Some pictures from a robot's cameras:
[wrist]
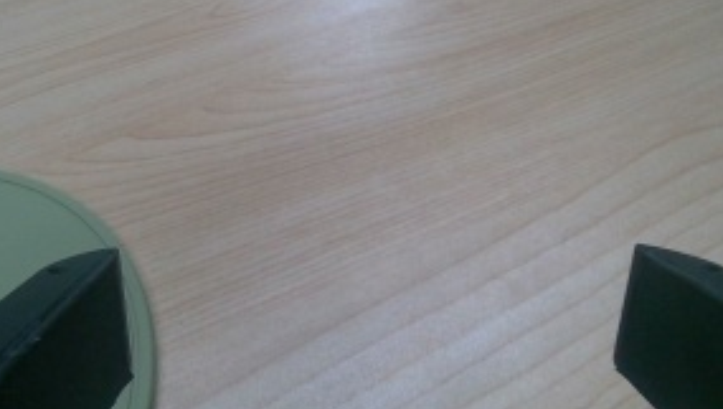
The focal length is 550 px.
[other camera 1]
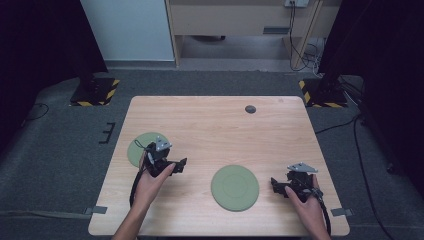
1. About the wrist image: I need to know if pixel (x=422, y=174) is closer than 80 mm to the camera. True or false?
False
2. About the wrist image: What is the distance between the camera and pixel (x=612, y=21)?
~261 mm
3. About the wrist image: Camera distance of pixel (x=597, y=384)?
~165 mm
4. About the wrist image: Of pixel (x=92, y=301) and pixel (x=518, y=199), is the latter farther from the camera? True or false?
True
